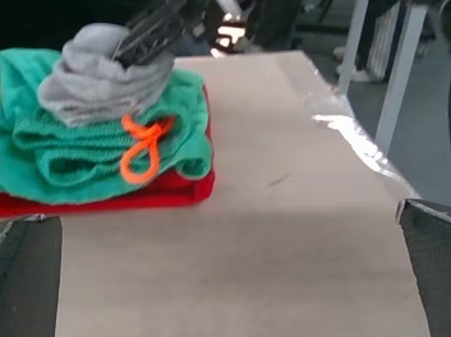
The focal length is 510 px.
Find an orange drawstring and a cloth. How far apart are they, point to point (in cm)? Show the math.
Orange drawstring: pixel (147, 134), depth ≈ 38.5 cm
Cloth: pixel (88, 89), depth ≈ 38.3 cm
Difference in the image plane ≈ 5.6 cm
Depth difference = 38.5 - 38.3 = 0.2 cm
Distance = sqrt(difference in the image plane^2 + depth difference^2) = sqrt(5.6^2 + 0.2^2) = 5.6 cm
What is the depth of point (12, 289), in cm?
7.1
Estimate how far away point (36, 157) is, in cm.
38.9
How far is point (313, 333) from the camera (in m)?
0.291
